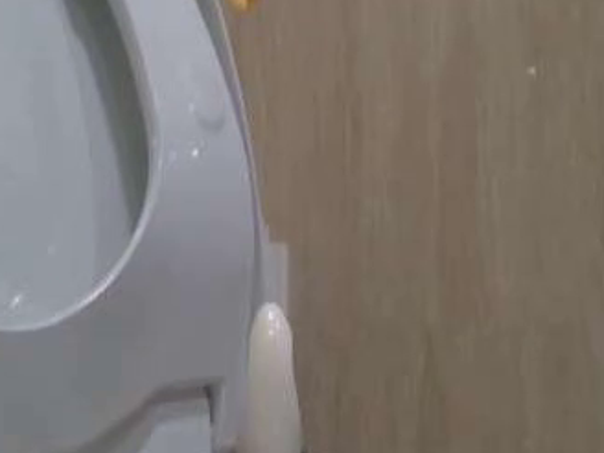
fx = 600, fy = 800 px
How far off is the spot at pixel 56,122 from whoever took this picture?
The depth is 434 millimeters.
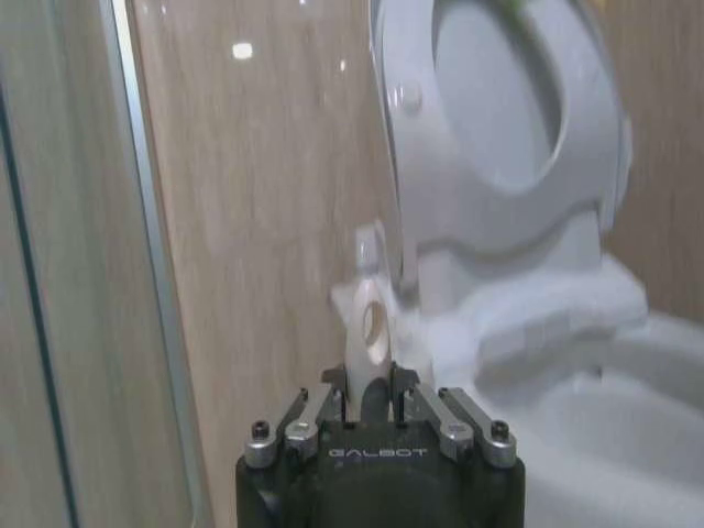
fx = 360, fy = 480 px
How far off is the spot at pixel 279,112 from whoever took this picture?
The depth is 819 millimeters.
